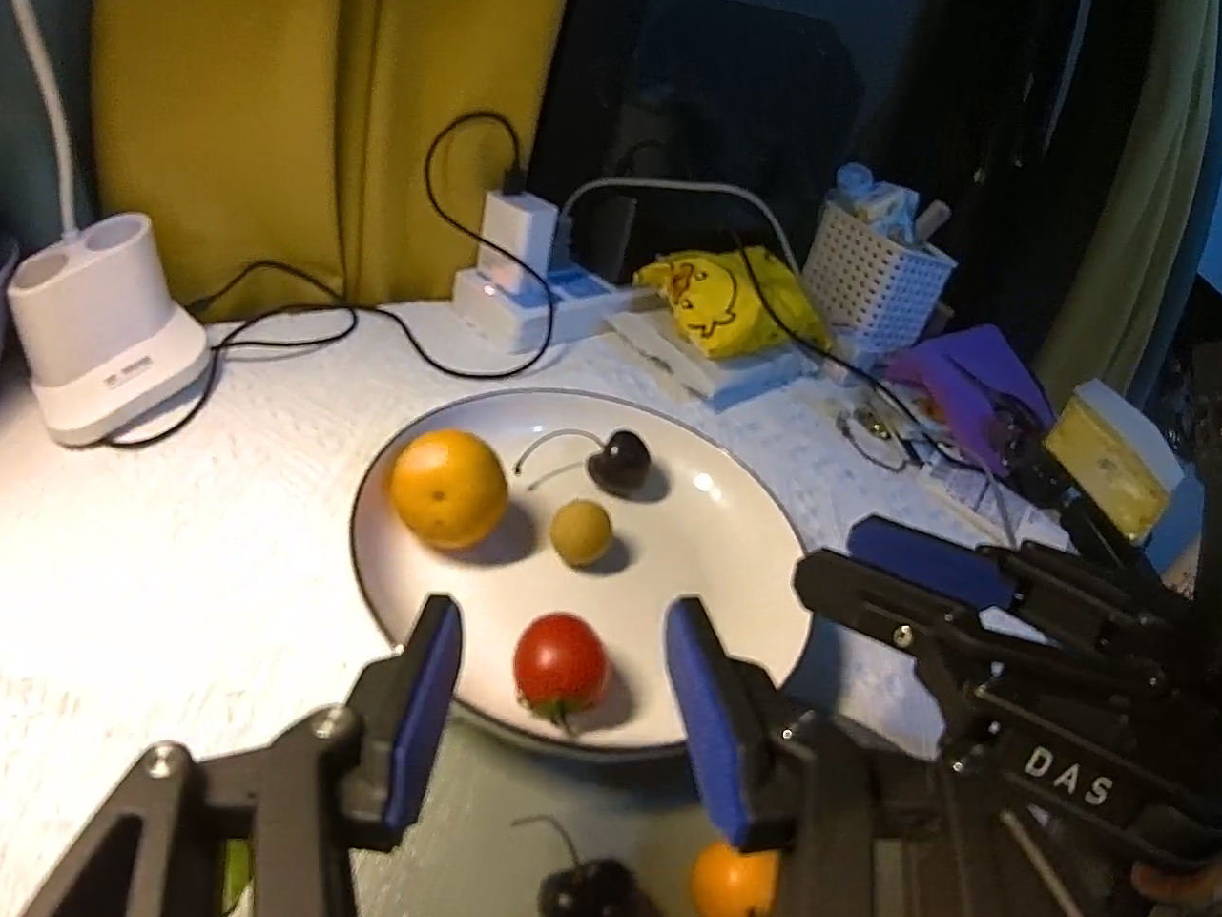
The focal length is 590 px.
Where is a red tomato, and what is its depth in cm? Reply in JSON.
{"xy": [560, 658], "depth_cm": 16.8}
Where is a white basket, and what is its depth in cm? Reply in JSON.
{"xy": [867, 283], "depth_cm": 40.7}
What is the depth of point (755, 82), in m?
0.456
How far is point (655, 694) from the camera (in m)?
0.191
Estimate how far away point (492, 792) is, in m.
0.160
